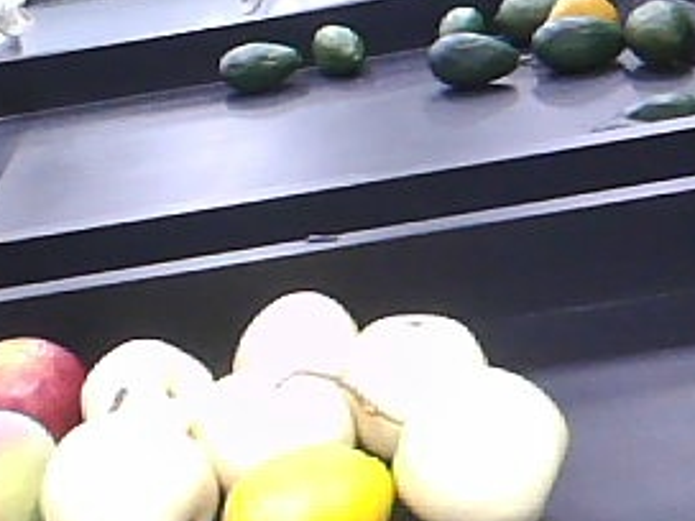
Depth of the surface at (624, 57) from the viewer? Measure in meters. 1.431 m.
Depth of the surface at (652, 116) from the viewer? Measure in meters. 1.053 m.
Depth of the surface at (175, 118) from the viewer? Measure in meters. 1.464 m.
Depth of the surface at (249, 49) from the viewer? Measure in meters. 1.515 m.
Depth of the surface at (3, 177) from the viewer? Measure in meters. 1.324 m.
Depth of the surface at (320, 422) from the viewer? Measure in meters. 0.635 m.
